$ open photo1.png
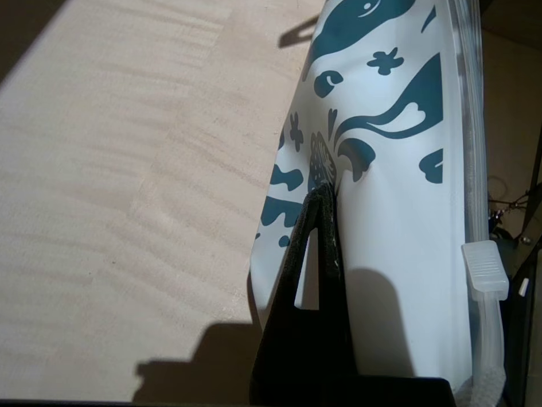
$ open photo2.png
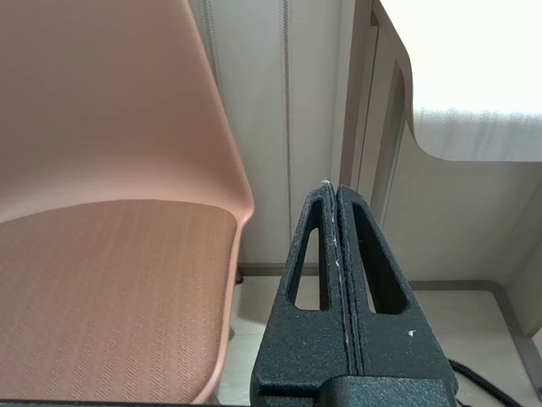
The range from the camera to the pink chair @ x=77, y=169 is 26.4 inches.
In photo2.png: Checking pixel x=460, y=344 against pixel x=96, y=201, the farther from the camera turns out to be pixel x=460, y=344.
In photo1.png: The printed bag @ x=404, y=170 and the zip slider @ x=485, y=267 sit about 1.2 inches from each other.
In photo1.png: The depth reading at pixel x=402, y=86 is 4.3 inches.
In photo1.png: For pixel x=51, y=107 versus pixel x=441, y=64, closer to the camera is pixel x=441, y=64.
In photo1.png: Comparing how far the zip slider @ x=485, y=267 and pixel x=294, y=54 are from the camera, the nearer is the zip slider @ x=485, y=267.
